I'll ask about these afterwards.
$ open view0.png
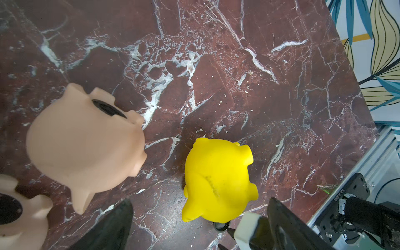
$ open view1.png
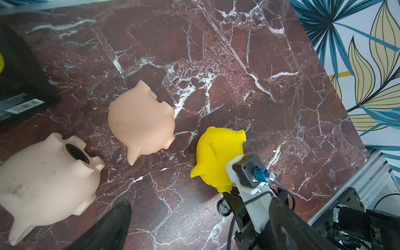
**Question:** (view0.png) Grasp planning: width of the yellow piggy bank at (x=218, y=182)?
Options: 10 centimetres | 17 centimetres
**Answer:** 10 centimetres

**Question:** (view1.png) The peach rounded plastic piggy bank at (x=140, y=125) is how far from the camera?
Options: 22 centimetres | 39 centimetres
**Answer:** 22 centimetres

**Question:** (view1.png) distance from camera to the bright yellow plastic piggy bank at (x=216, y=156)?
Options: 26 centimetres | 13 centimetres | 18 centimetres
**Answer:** 26 centimetres

